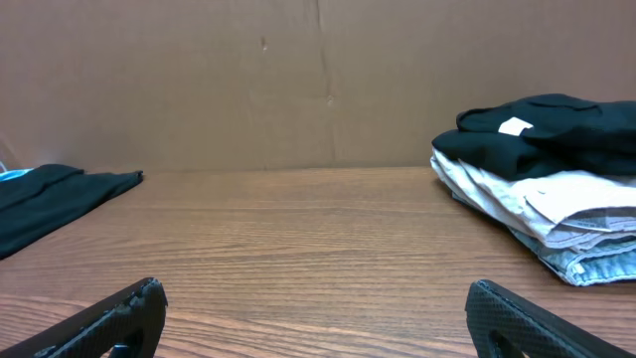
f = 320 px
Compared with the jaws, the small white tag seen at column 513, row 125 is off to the right.
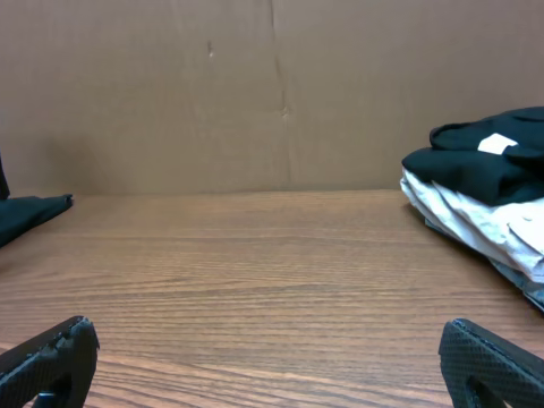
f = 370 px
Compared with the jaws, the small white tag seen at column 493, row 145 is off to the right.
